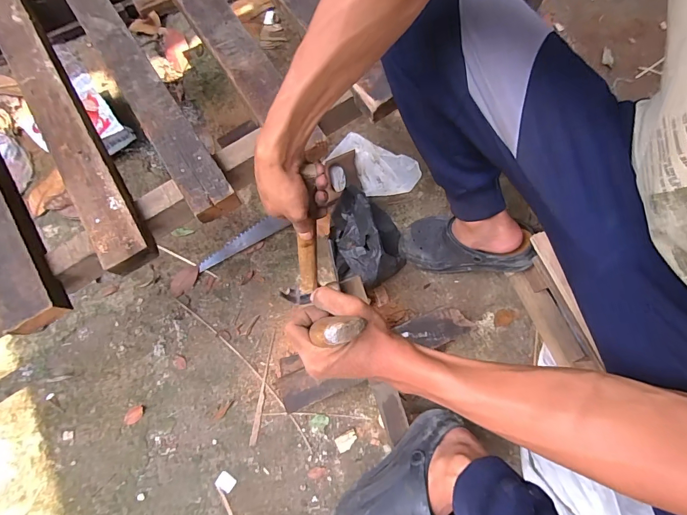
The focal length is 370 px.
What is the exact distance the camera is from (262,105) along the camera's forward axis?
1.733ft

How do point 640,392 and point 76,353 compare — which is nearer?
point 640,392

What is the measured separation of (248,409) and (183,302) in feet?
0.82

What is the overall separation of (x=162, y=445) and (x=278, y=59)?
916mm

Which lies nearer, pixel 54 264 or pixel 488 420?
pixel 488 420

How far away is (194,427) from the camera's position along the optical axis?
721 mm

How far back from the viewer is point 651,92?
0.98m

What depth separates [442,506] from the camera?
49.4cm

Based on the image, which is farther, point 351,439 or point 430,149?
point 351,439

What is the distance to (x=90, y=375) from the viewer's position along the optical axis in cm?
74.8

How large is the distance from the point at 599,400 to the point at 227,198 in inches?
17.79

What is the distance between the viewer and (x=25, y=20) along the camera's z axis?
1.903 ft

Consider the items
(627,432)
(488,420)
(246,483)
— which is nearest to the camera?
(627,432)

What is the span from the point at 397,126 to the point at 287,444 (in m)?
0.72

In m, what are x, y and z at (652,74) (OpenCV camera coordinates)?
(0.868, -0.513, 0.971)

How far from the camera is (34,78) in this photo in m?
0.55

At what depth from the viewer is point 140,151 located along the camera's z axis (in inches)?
35.63

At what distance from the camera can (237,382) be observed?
73.9 centimetres

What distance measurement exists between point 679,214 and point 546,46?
263 millimetres

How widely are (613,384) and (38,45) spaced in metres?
0.83

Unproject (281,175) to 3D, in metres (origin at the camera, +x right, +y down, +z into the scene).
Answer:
(-0.062, -0.084, 0.377)

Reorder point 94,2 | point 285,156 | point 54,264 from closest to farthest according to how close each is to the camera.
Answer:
point 285,156, point 54,264, point 94,2

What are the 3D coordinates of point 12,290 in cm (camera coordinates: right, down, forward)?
(-40.4, 3.9, 48.2)
